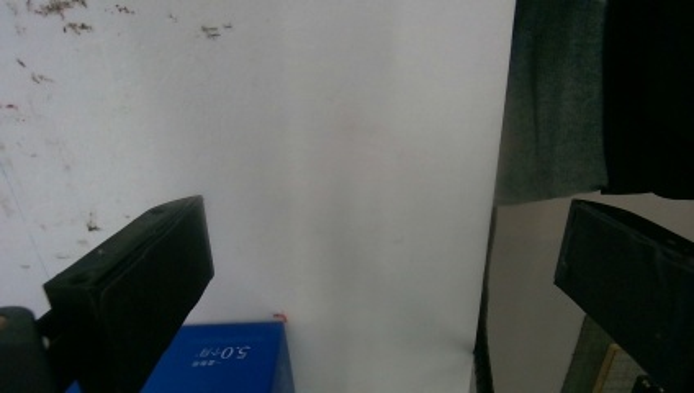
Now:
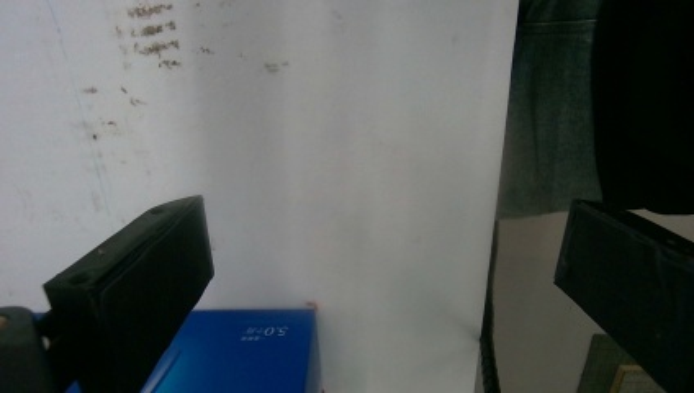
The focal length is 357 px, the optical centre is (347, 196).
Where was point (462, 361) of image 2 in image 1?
[453, 373]
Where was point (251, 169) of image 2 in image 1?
[195, 161]
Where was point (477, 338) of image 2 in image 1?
[471, 350]
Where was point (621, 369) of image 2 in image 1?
[611, 348]
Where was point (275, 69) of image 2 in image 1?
[216, 34]
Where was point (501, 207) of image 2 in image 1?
[496, 194]
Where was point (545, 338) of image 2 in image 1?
[538, 320]
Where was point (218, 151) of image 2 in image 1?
[152, 140]
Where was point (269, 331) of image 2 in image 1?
[227, 353]
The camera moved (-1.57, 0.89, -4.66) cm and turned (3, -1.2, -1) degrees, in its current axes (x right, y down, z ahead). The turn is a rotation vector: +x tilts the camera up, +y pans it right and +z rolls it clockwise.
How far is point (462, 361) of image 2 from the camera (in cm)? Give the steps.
Match in image 1: (453, 373)
Lens distortion: small
Corrected for the turn = (453, 373) rotated by (-3, 1.2, 1) degrees = (461, 400)
Shift in y = 400 - 361 = 39 px
Pixels from centre = 400 - 196 = 204 px
Depth = (focal length × move down - pixels from centre × move ahead) / shift = (357 × 0.89 - 204 × (-4.66)) / 39 = (317.73 - (-950.64)) / 39 = 1268.37 / 39 = 32.5 cm
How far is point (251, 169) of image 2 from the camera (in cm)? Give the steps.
Match in image 1: (195, 161)
Lens distortion: small
Corrected for the turn = (195, 161) rotated by (-3, 1.2, 1) degrees = (205, 177)
Shift in x = 205 - 251 = -46 px
Pixels from centre = 205 - 347 = -142 px
Depth = (focal length × move right - pixels from centre × move ahead) / shift = (357 × (-1.57) - (-142) × (-4.66)) / (-46) = (-560.49 - 661.72) / (-46) = -1222.21 / (-46) = 26.6 cm
